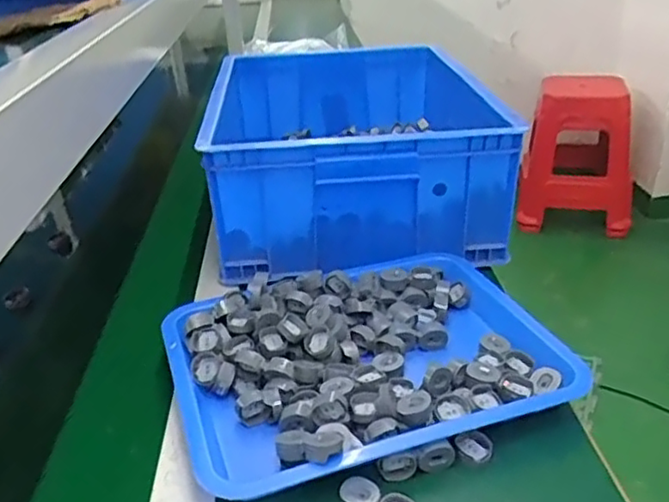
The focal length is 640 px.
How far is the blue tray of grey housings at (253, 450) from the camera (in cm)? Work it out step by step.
Edges: (188, 456), (587, 364)
Physical size ≈ 37.2 cm
Size in pixels = √((587 - 188)² + (456 - 364)²) = 409 px
Distance from the camera = focal length × physical size / size in pixels = 640 × 37.2 / 409 = 58.2 cm
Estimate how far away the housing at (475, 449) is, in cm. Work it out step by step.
Edges: (454, 445), (493, 445)
Physical size ≈ 3.0 cm
Size in pixels = 493 - 454 = 39 px
Distance from the camera = focal length × physical size / size in pixels = 640 × 3.0 / 39 = 49.2 cm
